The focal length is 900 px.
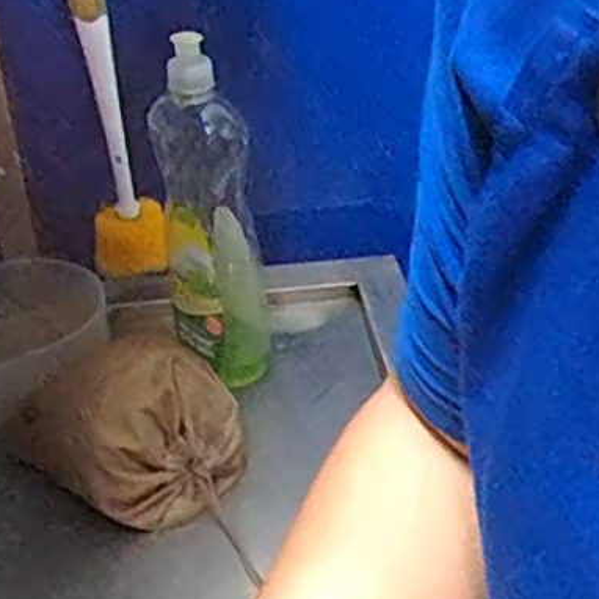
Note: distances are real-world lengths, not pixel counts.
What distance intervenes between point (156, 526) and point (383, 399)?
0.289 m

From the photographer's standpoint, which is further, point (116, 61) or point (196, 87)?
point (116, 61)

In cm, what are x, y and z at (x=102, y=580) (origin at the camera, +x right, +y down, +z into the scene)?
(-12.8, 18.4, 58.7)

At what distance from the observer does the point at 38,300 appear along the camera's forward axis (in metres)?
0.763

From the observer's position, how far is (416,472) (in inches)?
13.99

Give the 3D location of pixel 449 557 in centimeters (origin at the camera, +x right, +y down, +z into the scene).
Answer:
(5.7, 9.7, 33.8)

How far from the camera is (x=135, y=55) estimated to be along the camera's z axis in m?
0.702

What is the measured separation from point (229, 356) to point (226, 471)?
109 mm

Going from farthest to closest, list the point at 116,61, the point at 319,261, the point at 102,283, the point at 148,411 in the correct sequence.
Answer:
the point at 319,261, the point at 102,283, the point at 116,61, the point at 148,411

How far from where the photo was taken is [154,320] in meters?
0.831

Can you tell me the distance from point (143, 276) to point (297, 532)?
1.523 feet

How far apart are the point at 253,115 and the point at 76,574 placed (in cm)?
33.5

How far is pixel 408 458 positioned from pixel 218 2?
37.4 cm

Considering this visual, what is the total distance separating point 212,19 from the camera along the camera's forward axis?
61.8 centimetres

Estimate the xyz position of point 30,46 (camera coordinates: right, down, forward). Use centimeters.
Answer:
(-21.5, -20.2, 72.9)

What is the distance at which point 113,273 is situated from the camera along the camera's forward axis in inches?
30.40

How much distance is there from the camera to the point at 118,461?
59.7 cm

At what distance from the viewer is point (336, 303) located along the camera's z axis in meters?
0.819

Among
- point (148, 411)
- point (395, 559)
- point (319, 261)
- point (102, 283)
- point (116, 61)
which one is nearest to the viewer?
point (395, 559)

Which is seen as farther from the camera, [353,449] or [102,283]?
[102,283]

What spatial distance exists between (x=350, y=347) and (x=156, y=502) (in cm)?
23.7

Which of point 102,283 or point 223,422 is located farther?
point 102,283

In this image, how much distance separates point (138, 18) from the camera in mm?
687
